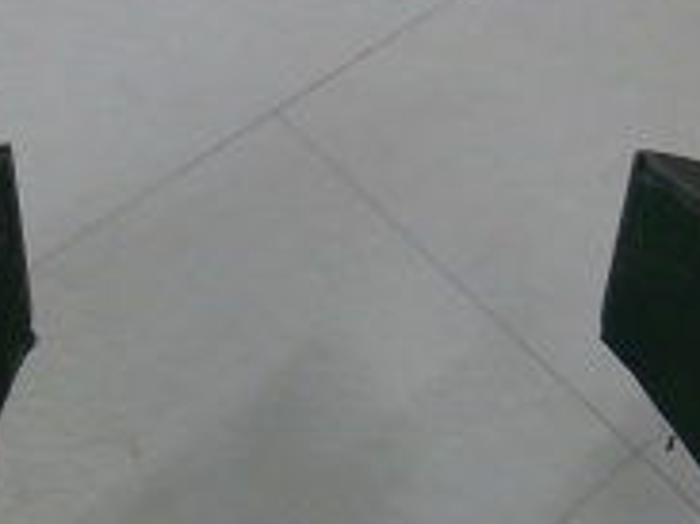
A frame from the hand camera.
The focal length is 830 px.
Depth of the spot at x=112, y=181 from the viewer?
~154 mm
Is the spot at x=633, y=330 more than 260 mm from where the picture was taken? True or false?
False
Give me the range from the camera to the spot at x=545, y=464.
~125 mm
